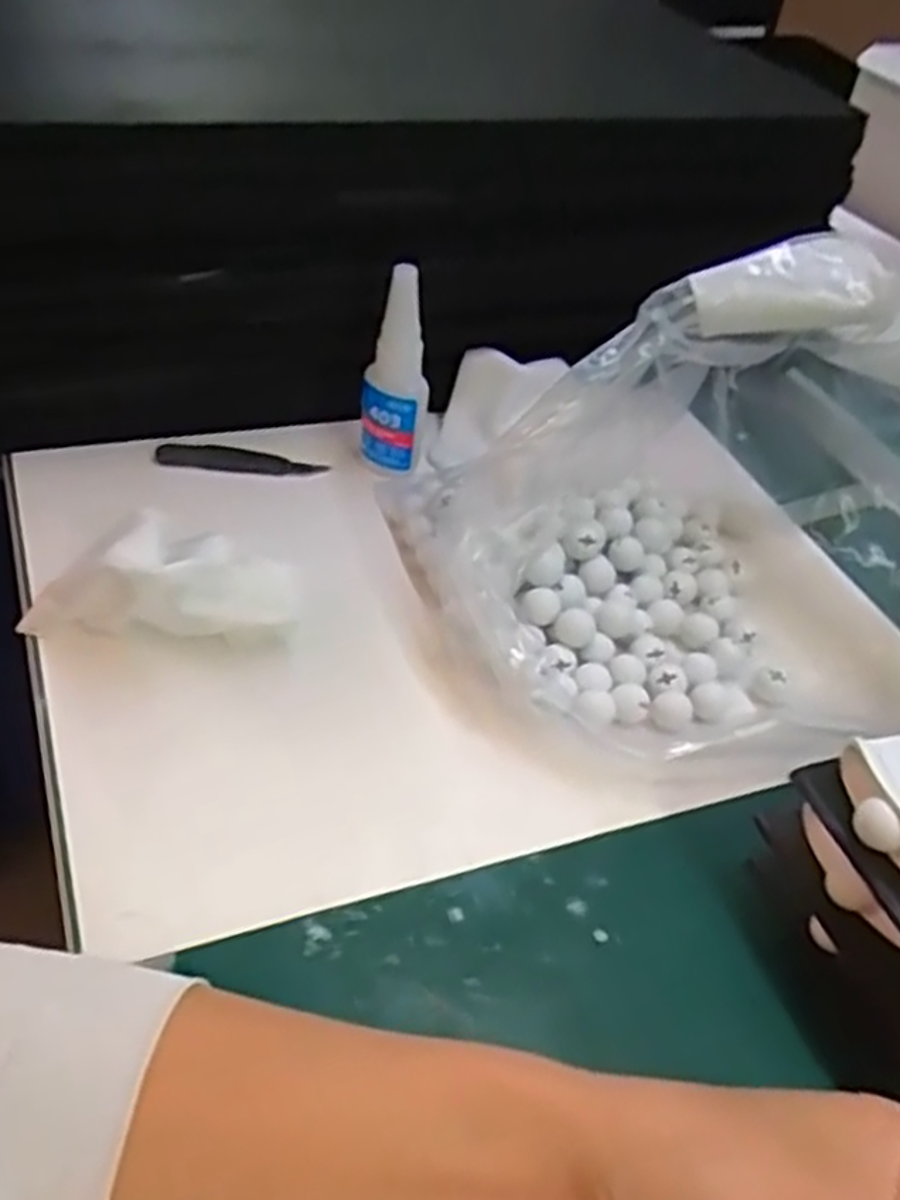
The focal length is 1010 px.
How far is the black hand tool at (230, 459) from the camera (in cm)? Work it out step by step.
Edges: (154, 452), (328, 469)
Physical size across the line of sight ≈ 8.9 cm
Size in pixels = √((328 − 154)² + (469 − 452)²) = 175 px
Depth = focal length × physical size ÷ size in pixels = 1010 × 8.9 ÷ 175 = 51.4 cm
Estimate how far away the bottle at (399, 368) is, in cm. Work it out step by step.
Edges: (395, 265), (393, 473)
Physical size across the line of sight ≈ 10.2 cm
Size in pixels = √((395 − 393)² + (473 − 265)²) = 208 px
Depth = focal length × physical size ÷ size in pixels = 1010 × 10.2 ÷ 208 = 49.5 cm
